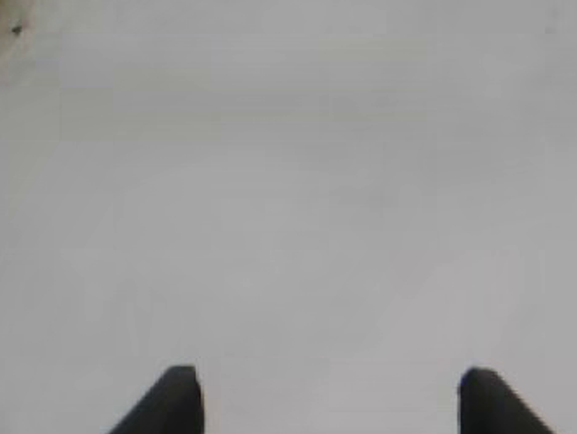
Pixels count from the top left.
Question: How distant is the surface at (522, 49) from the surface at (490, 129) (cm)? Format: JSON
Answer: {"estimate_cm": 4.6}

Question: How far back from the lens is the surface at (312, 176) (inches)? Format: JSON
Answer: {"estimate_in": 16.0}

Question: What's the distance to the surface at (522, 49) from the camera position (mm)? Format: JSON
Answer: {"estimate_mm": 420}

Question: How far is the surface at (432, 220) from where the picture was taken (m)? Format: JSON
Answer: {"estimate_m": 0.396}

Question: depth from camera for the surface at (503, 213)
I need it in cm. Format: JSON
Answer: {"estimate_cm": 39.5}

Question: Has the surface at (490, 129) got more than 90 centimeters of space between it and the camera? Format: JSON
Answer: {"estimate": false}

